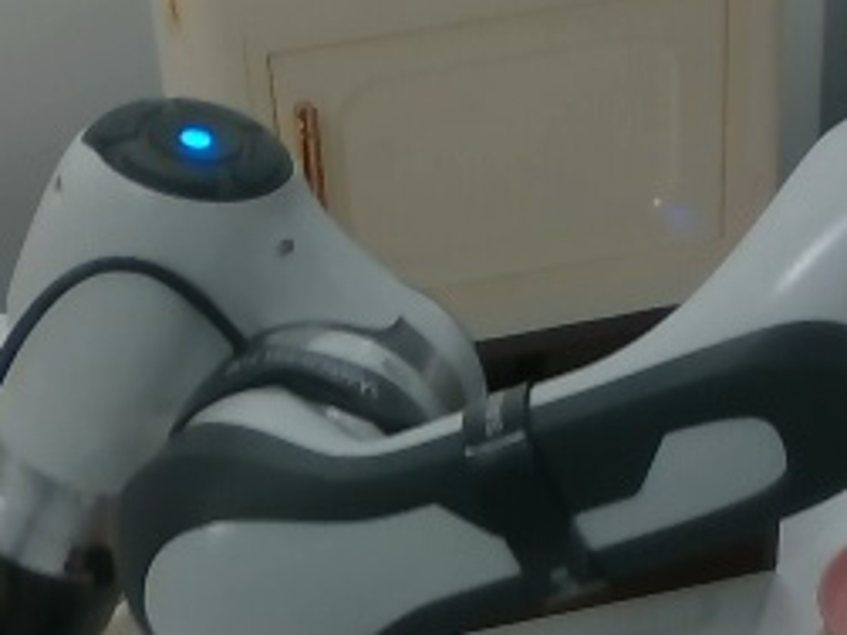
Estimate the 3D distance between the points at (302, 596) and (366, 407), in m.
0.075
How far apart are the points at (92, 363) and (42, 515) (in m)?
0.075
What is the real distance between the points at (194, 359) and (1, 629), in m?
0.160
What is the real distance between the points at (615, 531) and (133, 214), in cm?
19.3
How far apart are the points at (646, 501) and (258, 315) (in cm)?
17.1
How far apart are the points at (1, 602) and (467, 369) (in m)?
0.209
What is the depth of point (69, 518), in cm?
75.6
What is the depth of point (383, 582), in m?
0.631
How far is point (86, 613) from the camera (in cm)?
80.8
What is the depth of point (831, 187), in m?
0.602
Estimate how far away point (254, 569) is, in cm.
63.2
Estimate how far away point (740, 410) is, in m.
0.585
